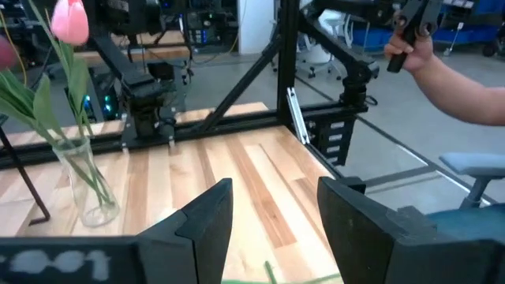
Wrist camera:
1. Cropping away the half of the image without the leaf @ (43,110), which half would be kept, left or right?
Left
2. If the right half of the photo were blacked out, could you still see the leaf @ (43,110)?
Yes
